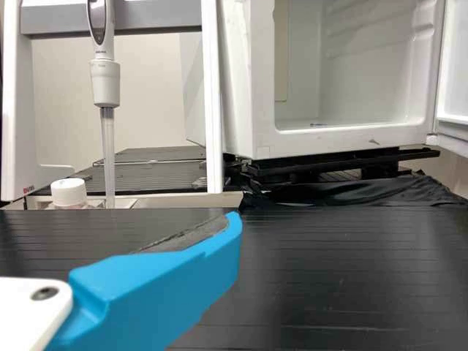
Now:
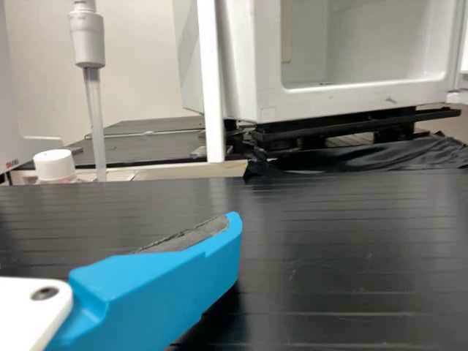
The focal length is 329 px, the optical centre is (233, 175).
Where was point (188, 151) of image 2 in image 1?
[189, 181]
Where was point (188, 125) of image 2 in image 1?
[190, 155]
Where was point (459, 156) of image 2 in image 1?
[434, 194]
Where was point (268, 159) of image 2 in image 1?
[262, 191]
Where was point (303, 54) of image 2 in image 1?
[298, 94]
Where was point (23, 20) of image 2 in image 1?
[38, 51]
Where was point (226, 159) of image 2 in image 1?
[224, 190]
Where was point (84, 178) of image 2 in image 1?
[93, 205]
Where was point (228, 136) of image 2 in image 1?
[227, 167]
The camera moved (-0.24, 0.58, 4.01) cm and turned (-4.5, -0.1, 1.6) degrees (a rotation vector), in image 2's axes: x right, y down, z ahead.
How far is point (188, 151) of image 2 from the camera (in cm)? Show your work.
Same point in image 1: (189, 181)
Lens distortion: small
With the camera's turn undone = (189, 181) rotated by (4.5, 0.1, -1.6) degrees = (189, 156)
Shift in y = 156 - 151 = 5 px, too small to triangulate
Depth: about 47.7 cm
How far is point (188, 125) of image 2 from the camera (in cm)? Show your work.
Same point in image 1: (190, 155)
Lens distortion: small
With the camera's turn undone = (190, 155) rotated by (4.5, 0.1, -1.6) degrees = (189, 130)
Shift in y = 130 - 125 = 5 px, too small to triangulate
Depth: about 73.3 cm
